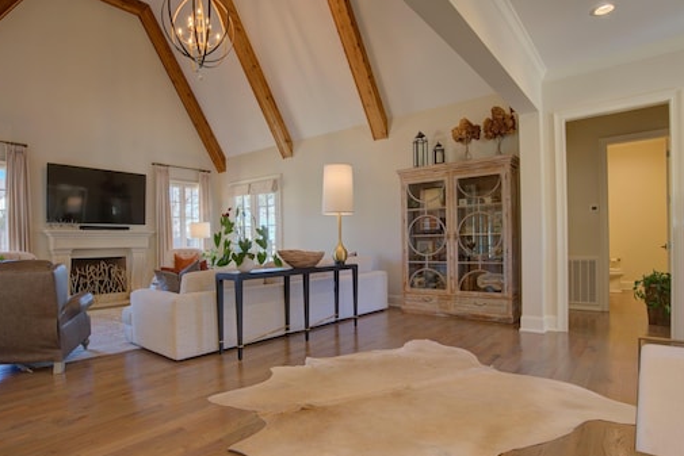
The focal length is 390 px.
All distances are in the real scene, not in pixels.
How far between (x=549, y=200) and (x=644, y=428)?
373 centimetres

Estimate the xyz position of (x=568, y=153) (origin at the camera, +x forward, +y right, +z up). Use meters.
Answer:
(6.01, 3.19, 1.05)

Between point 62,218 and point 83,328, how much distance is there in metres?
3.74

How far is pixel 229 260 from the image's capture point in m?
3.47

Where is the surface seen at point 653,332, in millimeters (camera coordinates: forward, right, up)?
(4380, 3213, -1099)

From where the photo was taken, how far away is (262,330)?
377cm

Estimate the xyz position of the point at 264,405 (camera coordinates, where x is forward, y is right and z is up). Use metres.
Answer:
(2.25, -0.46, -1.05)

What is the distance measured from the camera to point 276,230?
763cm

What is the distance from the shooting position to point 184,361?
313 cm

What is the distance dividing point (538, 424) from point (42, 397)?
2970mm

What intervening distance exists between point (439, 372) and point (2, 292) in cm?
323

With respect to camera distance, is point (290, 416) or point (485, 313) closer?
point (290, 416)

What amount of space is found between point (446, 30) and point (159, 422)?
9.51 feet

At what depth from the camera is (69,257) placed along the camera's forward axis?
238 inches

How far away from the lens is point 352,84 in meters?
6.14

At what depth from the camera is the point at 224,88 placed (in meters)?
7.46

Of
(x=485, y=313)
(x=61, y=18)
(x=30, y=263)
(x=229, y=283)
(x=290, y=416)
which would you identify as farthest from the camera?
(x=61, y=18)

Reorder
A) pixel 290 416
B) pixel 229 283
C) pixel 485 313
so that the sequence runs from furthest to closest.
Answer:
pixel 485 313 > pixel 229 283 > pixel 290 416

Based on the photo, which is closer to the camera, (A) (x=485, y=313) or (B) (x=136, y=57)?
(A) (x=485, y=313)

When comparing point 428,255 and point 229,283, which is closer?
point 229,283

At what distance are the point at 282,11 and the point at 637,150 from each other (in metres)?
6.70

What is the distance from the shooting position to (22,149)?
18.5 feet

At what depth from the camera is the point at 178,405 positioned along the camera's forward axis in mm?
2266
